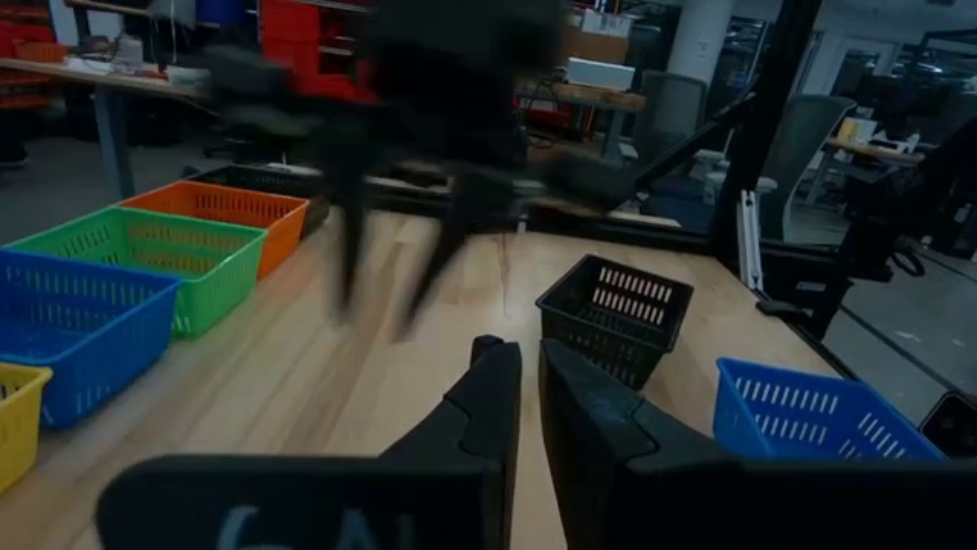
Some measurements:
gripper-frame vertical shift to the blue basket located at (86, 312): Down 9.7 centimeters.
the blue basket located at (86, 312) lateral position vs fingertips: Left 32.5 centimeters.
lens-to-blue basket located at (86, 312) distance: 37.7 centimeters.
